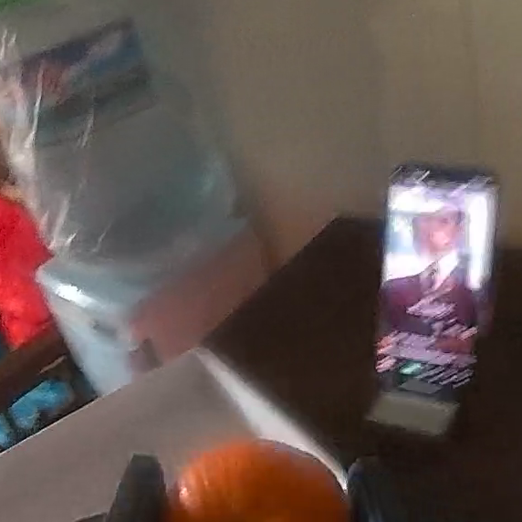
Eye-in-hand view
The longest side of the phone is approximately 18 cm.
